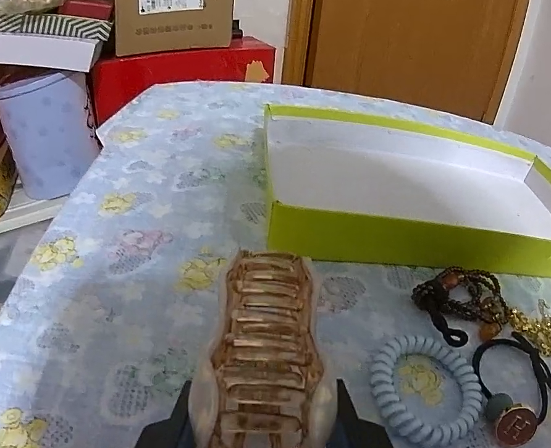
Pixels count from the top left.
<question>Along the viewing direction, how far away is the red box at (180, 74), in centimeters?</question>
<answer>Somewhere near 74.3 cm.</answer>
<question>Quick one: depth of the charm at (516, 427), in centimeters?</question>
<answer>About 12.0 cm from the camera.</answer>
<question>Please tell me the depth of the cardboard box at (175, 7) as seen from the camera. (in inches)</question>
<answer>Looks like 26.2 in.</answer>
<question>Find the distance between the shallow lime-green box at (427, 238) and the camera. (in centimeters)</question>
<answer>Approximately 19.3 cm.</answer>
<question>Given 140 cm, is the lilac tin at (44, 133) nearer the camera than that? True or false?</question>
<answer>true</answer>
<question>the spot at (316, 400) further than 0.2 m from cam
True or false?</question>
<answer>false</answer>
